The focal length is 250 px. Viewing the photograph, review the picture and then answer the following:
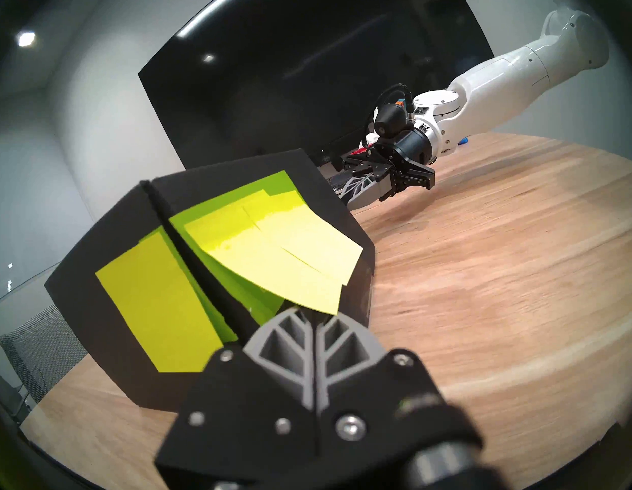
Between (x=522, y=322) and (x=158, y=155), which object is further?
(x=158, y=155)

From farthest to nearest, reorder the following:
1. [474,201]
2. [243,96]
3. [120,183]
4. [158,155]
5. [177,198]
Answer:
1. [120,183]
2. [158,155]
3. [243,96]
4. [474,201]
5. [177,198]

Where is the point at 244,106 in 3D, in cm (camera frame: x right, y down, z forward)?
(-35.6, -69.5, 116.3)

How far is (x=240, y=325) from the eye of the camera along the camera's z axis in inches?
4.54

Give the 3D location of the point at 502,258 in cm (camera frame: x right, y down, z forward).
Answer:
(15.2, 1.2, 18.5)

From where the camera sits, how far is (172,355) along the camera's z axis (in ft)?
0.460

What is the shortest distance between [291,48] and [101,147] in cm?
172.7

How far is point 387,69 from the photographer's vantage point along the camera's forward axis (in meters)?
0.954

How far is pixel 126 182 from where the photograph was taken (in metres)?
1.716

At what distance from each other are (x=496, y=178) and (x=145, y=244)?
0.437 meters

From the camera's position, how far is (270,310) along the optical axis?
0.394ft

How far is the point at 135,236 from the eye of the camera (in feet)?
0.355

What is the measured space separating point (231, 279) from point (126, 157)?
2.148m

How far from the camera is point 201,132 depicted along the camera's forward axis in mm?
1276

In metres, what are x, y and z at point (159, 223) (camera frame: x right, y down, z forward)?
(-0.068, -0.009, 0.101)

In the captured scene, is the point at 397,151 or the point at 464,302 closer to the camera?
the point at 464,302

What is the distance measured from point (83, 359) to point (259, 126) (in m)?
1.163

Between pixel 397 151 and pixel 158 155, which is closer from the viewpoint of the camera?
pixel 397 151

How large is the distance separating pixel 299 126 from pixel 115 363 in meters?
1.180

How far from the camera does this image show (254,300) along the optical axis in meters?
0.115

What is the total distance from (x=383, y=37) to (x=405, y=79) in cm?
20.3

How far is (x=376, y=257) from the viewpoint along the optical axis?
299 mm

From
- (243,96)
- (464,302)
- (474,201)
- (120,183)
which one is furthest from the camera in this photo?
(120,183)
